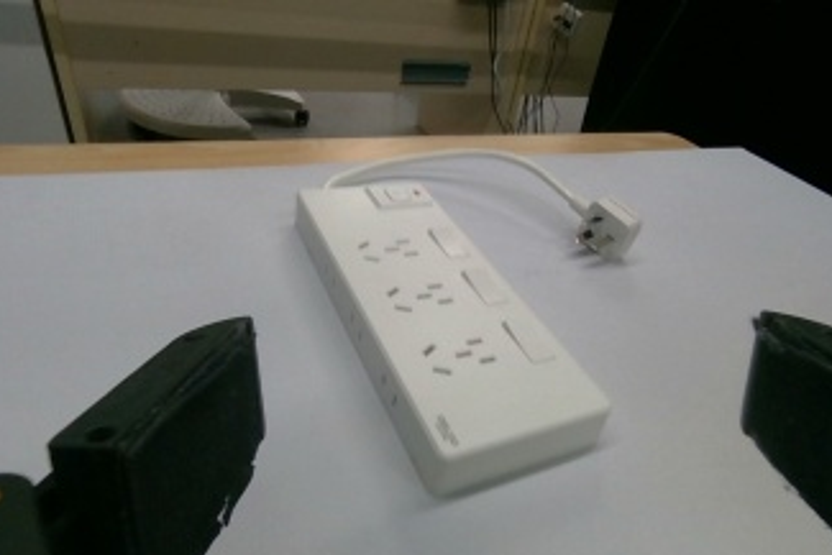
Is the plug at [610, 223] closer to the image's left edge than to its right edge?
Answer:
No.
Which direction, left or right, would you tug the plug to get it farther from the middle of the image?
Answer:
Right.
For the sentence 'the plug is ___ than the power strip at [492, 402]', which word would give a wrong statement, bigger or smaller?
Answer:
Bigger.
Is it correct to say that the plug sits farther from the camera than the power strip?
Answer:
Yes.
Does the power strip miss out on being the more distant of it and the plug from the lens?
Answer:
Yes.
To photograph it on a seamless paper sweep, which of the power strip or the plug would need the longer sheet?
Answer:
The power strip.
